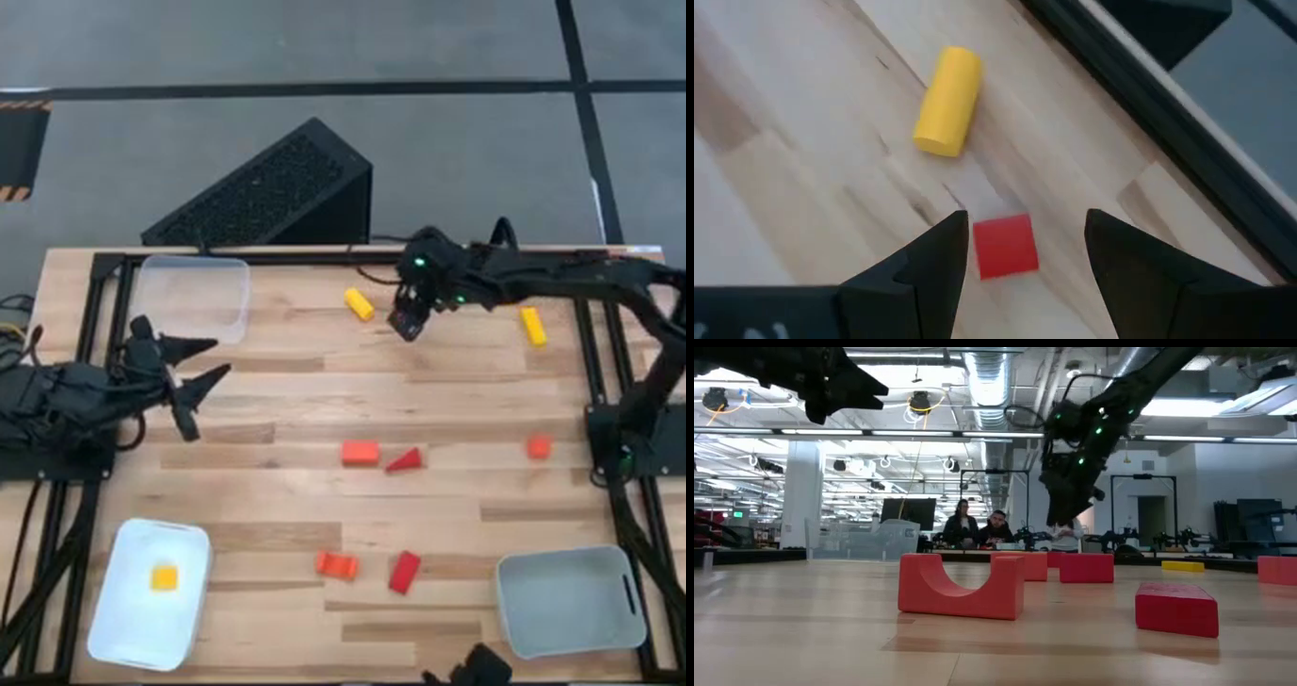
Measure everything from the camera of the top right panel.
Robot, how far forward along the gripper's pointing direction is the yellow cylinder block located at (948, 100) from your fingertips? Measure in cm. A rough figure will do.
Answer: about 7 centimetres
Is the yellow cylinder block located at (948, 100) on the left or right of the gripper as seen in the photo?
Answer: left
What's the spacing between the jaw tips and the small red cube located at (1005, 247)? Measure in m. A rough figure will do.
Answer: about 0.05 metres
